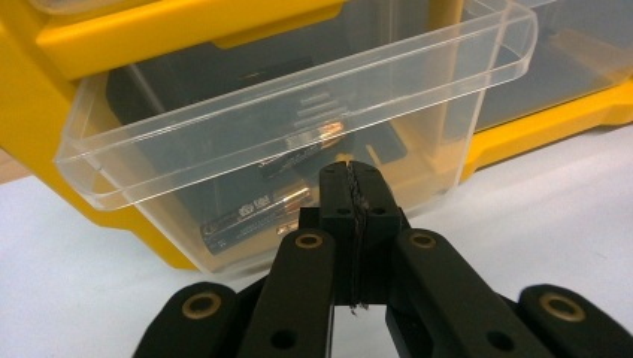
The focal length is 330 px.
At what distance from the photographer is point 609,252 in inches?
5.51

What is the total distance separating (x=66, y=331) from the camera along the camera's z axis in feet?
0.495

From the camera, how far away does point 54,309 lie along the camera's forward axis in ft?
0.522

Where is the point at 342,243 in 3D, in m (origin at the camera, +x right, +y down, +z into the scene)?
(0.006, 0.015, 0.077)

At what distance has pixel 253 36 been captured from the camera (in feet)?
0.315

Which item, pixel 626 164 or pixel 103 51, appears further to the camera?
pixel 626 164

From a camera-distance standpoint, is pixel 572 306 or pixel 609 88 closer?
pixel 572 306

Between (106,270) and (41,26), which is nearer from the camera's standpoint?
(41,26)

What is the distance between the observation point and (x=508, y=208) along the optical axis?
161 mm

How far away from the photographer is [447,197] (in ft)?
0.553

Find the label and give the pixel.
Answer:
(247, 217)

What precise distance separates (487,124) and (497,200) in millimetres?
39

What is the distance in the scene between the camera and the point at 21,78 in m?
0.077

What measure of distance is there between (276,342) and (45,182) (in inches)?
3.66

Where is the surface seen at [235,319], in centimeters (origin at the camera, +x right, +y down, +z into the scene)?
(-1.4, 2.5, 5.7)

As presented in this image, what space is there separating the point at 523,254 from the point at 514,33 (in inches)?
4.07

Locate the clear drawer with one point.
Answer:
(299, 140)

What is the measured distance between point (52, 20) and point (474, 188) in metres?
0.180

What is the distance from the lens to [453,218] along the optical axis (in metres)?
0.161
